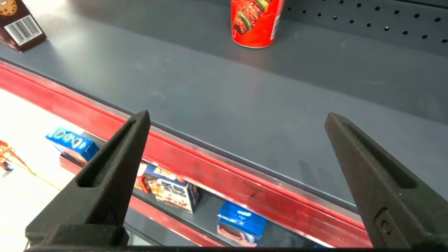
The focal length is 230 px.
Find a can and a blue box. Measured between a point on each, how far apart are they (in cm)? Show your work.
Can: pixel (255, 14), depth ≈ 29.5 cm
Blue box: pixel (241, 225), depth ≈ 43.8 cm
Gap across the image ≈ 33.7 cm
Depth gap = 43.8 - 29.5 = 14.3 cm
Total distance = sqrt(gap across the image^2 + depth gap^2) = sqrt(33.7^2 + 14.3^2) = 36.6 cm
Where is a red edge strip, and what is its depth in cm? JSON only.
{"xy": [305, 217], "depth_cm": 20.1}
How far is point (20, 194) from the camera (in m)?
1.087
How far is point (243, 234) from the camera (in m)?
0.454
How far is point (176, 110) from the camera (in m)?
0.248
